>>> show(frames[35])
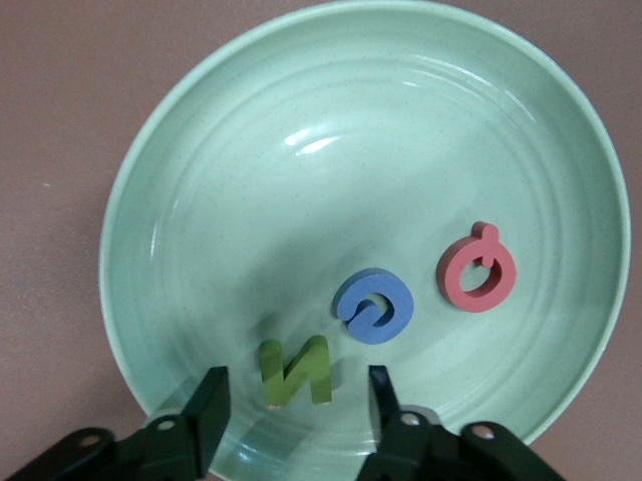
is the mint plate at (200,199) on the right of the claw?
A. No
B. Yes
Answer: A
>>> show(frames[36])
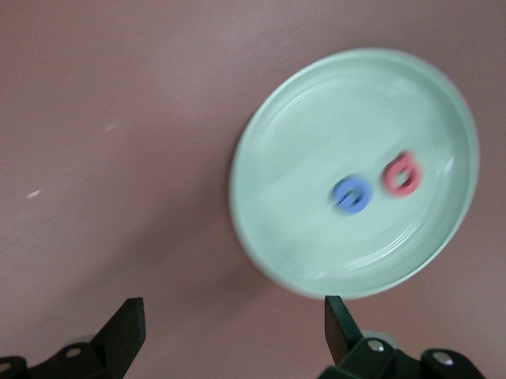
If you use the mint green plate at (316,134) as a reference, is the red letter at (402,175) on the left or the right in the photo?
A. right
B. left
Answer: A
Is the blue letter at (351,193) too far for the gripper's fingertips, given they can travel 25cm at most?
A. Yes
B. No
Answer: B
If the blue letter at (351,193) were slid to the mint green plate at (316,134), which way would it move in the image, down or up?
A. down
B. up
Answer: B
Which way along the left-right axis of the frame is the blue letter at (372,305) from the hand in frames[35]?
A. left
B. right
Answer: B
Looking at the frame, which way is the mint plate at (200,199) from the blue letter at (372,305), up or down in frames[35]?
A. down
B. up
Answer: B
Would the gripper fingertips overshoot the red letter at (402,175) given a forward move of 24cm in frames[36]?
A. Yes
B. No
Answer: A
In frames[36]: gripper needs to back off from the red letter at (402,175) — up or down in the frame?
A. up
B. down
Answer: B
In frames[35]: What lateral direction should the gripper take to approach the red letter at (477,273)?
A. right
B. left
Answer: A
